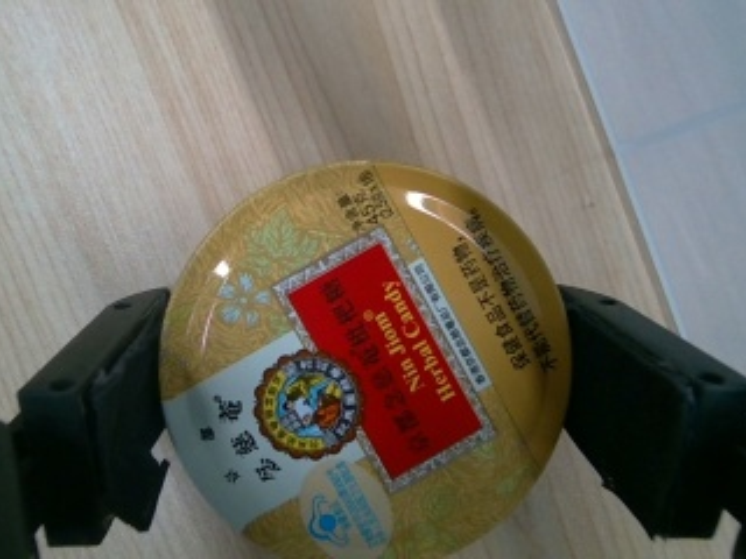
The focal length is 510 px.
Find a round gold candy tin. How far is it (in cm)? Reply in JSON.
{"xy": [367, 373], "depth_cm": 8.5}
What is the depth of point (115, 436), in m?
0.068
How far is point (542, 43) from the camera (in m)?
0.108
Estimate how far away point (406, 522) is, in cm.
8.7
